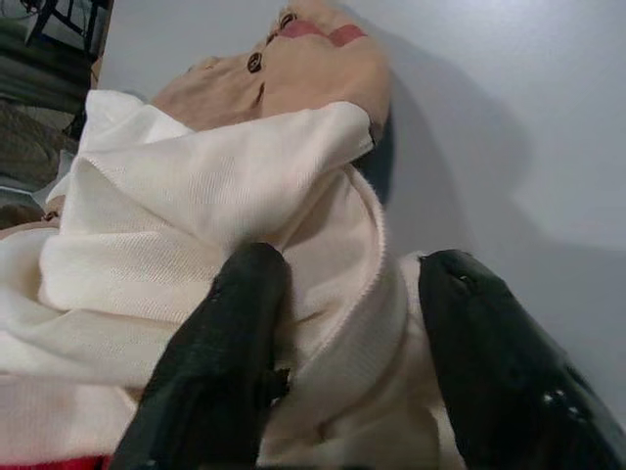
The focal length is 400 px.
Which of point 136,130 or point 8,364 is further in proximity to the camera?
point 136,130

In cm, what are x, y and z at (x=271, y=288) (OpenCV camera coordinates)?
(-0.9, 1.1, 8.4)

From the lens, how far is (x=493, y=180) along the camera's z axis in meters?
0.113

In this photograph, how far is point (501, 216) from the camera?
0.361 feet

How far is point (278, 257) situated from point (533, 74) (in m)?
0.088

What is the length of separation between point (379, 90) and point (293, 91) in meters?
0.042

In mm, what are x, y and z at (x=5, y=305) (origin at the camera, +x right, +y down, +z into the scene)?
(-93, 20, 118)

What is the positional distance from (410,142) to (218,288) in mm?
85

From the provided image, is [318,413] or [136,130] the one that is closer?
[318,413]

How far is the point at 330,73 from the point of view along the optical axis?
0.140 metres

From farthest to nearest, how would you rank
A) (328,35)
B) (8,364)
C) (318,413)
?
(328,35) → (8,364) → (318,413)

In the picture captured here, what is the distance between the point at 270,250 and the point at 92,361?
0.190 ft

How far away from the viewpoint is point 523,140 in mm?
109

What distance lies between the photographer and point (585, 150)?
0.325ft

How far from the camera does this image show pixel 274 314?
0.085 m

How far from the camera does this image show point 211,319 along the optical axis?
0.226ft

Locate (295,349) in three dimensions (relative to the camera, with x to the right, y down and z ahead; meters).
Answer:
(-0.004, 0.026, 0.091)

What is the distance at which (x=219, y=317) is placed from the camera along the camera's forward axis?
0.069 metres

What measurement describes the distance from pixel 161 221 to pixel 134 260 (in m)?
0.013

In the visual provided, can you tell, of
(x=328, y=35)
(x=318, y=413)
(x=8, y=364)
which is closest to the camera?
(x=318, y=413)

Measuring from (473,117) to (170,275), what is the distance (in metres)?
0.100

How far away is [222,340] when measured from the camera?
65 millimetres
